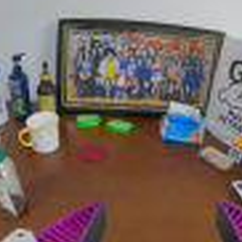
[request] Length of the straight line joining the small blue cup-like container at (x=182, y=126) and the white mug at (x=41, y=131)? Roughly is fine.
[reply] 424 millimeters
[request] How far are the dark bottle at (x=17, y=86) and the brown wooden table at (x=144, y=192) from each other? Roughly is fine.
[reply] 533 millimeters
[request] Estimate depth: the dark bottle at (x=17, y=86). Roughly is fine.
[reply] 727 millimeters
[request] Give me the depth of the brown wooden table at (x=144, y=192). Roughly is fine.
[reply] 542 millimeters
